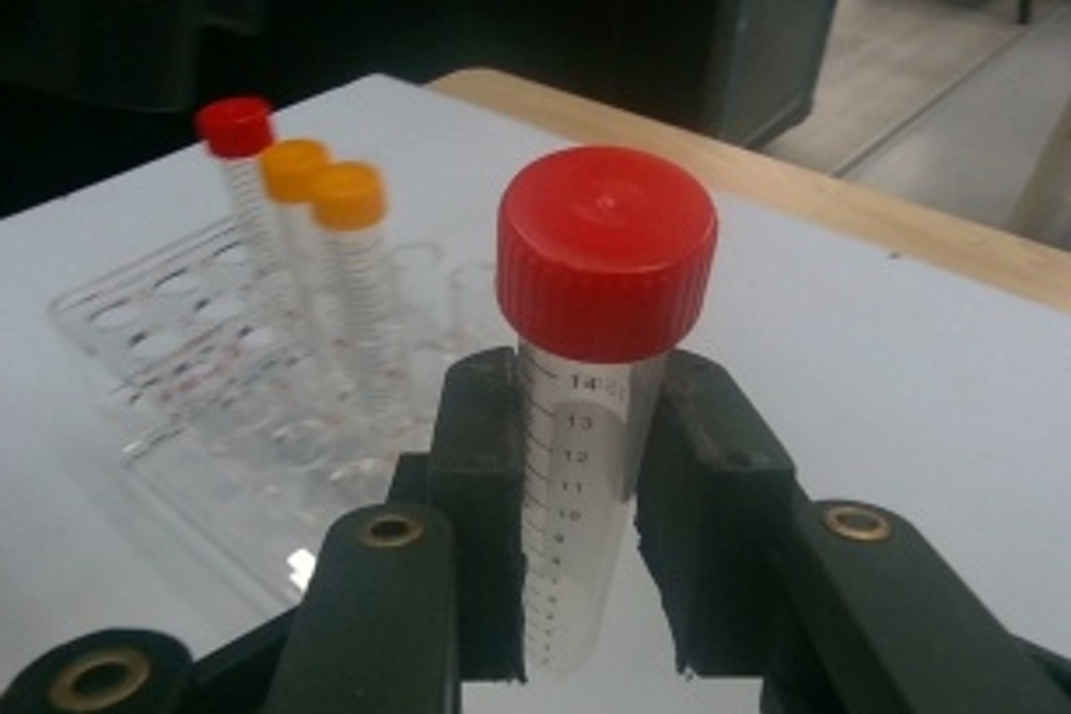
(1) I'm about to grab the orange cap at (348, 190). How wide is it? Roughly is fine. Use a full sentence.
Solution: The orange cap at (348, 190) has a width of 19 mm.
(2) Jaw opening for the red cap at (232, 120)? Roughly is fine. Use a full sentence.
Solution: The red cap at (232, 120) is roughly 21 mm across.
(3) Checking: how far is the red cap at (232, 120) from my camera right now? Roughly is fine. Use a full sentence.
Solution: The estimated depth of the red cap at (232, 120) from the camera is 221 mm.
